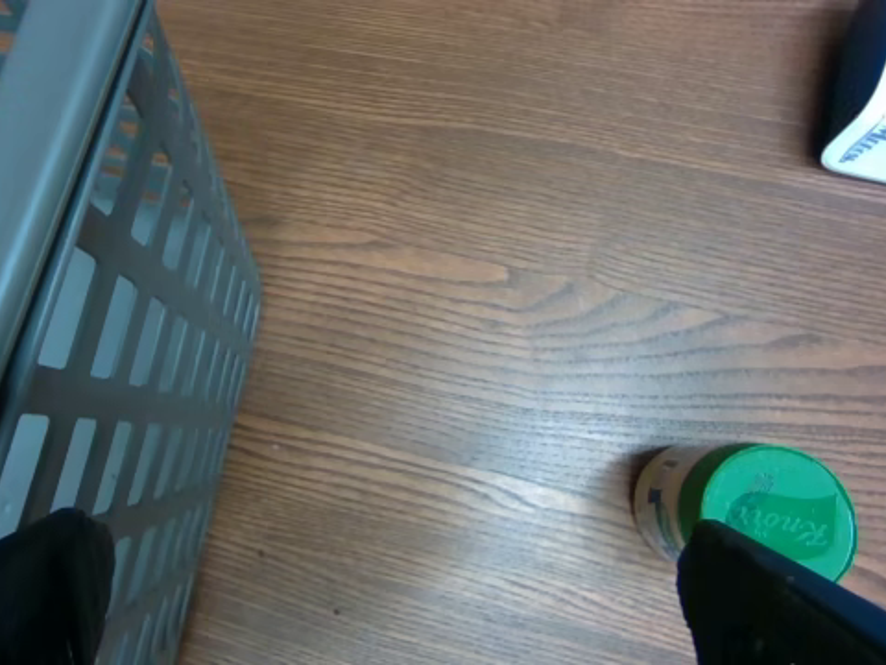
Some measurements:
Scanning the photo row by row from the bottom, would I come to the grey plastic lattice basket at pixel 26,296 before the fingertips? No.
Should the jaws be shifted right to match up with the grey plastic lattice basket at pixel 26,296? No.
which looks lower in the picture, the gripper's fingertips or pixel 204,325 The gripper's fingertips.
